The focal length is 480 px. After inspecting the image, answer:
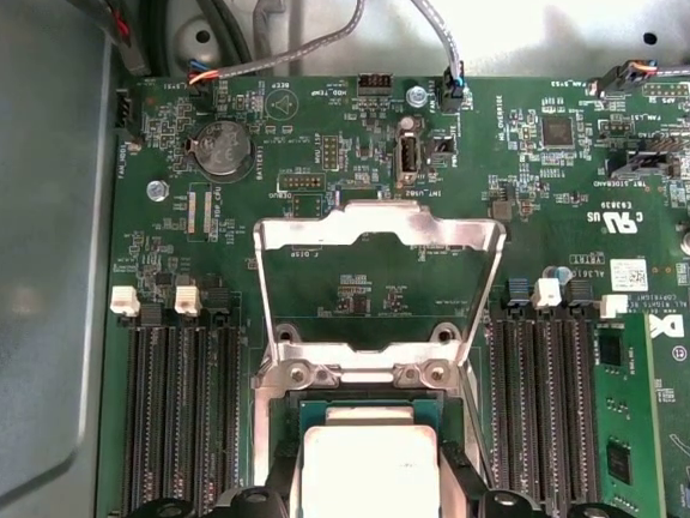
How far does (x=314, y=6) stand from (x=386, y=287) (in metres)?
0.123

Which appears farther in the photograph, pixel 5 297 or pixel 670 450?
pixel 670 450

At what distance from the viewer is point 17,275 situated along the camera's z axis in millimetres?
122

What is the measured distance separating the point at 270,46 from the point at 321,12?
0.026 metres

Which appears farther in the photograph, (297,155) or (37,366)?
(297,155)

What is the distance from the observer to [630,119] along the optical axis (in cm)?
17.7

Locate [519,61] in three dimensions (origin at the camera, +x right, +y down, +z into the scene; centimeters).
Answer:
(7.2, -8.1, 19.5)

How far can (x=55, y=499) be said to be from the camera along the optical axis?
0.138m

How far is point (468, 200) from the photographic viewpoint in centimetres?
17.2

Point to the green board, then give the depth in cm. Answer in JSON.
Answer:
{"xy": [350, 124], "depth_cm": 17.5}

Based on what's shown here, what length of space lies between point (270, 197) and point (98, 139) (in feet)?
0.208

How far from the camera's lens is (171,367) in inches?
6.27

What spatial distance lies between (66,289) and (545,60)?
0.199 meters

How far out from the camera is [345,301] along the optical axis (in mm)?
166

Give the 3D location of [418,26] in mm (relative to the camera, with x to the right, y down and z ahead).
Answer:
(31, -96, 196)

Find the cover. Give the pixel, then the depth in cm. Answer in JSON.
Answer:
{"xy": [380, 223], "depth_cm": 11.3}

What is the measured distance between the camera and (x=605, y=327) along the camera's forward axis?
0.500 feet

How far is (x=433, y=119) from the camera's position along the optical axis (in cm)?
17.6

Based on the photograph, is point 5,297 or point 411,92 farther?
point 411,92
